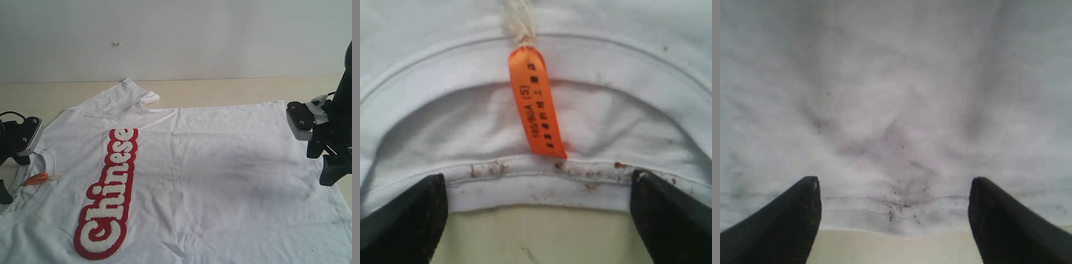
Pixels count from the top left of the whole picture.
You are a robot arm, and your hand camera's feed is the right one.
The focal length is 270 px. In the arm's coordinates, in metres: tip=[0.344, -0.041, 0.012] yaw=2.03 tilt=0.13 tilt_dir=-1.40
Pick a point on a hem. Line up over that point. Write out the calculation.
Hem: pixel (896, 211)
Going straight down, the gripper lands at: (900, 161)
Error right in the picture ~ -0.001 m
Error up in the picture ~ -0.032 m
Picture right, in the arm's axes = (cos(yaw), sin(yaw)) = (cos(2.03), sin(2.03)) = (-0.443, 0.896)
Picture up, in the arm's axes = (-sin(yaw), cos(yaw)) = (-0.896, -0.443)
Move = error right * picture right + error up * picture up = -0.001 * (-0.443, 0.896) + (-0.032) * (-0.896, -0.443) = (0.029, 0.013) m
New position = tip + move = (0.344, -0.041) + (0.029, 0.013) = (0.373, -0.028) m
Distance to move = sqrt(0.029**2 + 0.013**2) = 0.032 m
Lined up before the move (within 0.02 m)? 0.032 >= 0.02, so no
